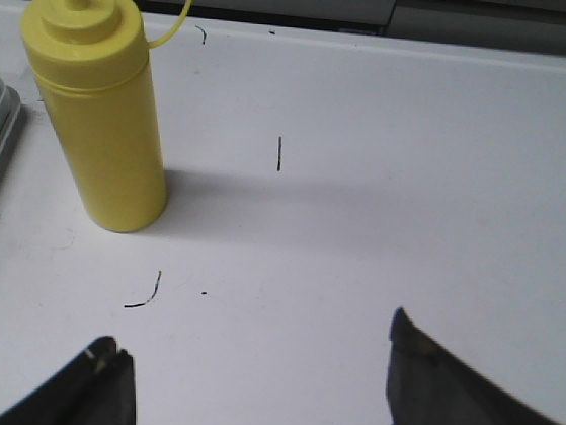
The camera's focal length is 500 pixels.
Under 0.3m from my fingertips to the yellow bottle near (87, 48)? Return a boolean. true
